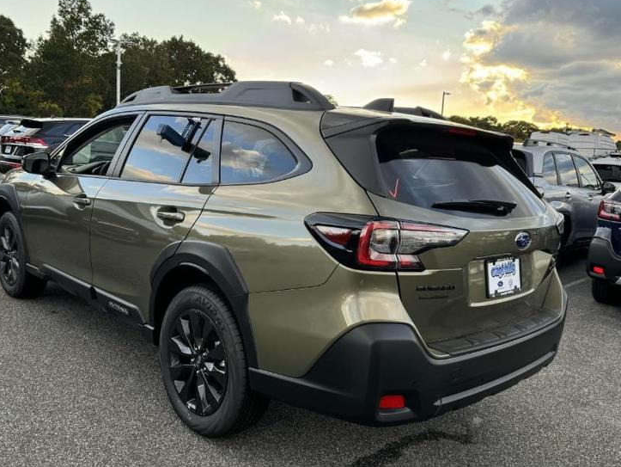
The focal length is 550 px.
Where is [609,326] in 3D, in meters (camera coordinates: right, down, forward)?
(2.84, 0.88, 5.28)

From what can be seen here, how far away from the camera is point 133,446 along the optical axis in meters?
2.70

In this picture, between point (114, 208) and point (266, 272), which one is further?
point (114, 208)

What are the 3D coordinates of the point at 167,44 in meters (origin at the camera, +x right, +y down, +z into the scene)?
(-18.60, -24.45, 72.28)

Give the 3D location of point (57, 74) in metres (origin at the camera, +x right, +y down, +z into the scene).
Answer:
(-20.03, -12.59, 44.05)

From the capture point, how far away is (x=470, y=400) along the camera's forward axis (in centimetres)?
237

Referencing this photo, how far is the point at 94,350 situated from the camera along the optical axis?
3.88 metres

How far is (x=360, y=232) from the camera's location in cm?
219

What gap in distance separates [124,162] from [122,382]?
138 cm

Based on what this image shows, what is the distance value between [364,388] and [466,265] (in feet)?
2.25

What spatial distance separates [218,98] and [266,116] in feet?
1.57

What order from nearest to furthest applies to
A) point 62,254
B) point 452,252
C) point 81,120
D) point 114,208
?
point 452,252 < point 114,208 < point 62,254 < point 81,120

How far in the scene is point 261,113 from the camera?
2801mm

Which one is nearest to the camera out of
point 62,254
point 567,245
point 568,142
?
point 62,254

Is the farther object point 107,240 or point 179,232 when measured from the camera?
point 107,240

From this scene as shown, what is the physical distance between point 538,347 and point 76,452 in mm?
2291

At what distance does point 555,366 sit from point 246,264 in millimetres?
2791

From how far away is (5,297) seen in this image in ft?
16.4

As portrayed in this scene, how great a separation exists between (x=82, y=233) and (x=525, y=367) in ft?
9.33

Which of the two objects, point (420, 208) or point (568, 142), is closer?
point (420, 208)

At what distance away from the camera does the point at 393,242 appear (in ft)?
7.19

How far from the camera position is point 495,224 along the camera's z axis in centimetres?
252

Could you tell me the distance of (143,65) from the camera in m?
56.9
